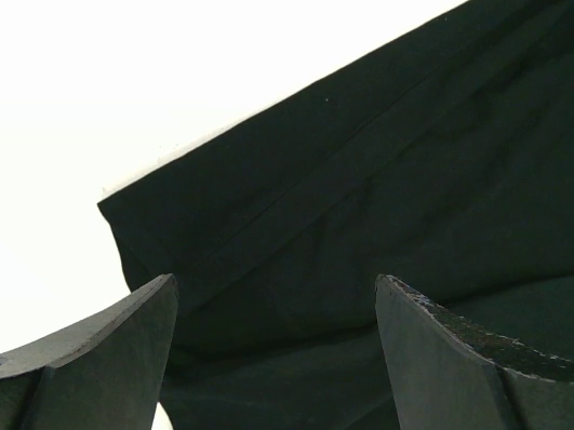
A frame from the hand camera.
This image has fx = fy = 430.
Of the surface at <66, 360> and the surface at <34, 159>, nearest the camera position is the surface at <66, 360>.
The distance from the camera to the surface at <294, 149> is three hundred twenty-eight millimetres.
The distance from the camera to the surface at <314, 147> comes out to three hundred twenty-six millimetres.
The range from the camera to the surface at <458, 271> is three hundred twenty-three millimetres.
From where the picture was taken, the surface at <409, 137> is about three hundred twenty millimetres away.
